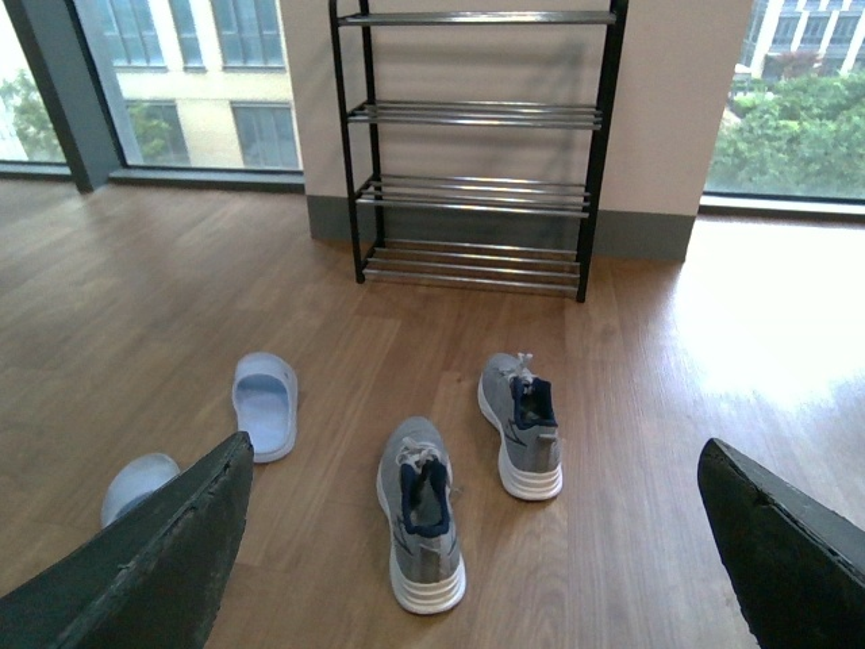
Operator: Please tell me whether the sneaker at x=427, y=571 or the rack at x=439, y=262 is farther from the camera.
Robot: The rack is further away.
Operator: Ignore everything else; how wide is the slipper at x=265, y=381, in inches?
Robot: It measures about 3.9 in.
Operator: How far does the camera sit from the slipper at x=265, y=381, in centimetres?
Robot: The camera is 85.3 cm from the slipper at x=265, y=381.
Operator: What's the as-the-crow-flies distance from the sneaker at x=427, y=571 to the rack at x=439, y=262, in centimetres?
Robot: Close to 85.2 cm.
